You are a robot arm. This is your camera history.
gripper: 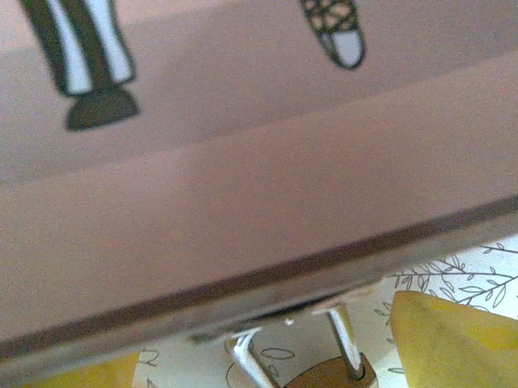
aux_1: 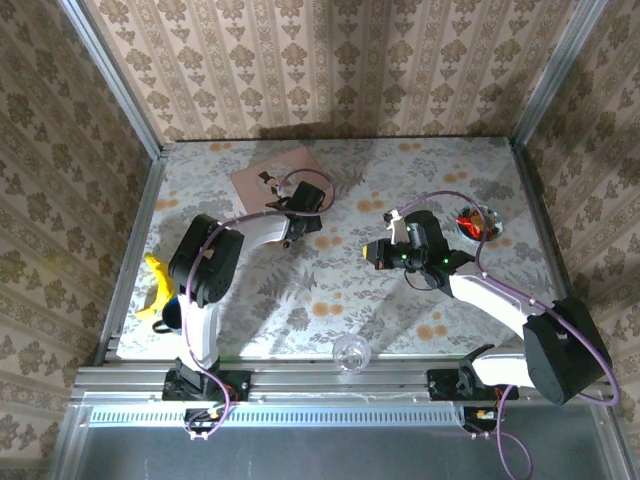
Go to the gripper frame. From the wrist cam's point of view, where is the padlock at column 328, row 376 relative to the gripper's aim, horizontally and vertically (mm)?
Right: 20 mm, down: 27 mm
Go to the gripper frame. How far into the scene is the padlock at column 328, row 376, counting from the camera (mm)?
103 mm
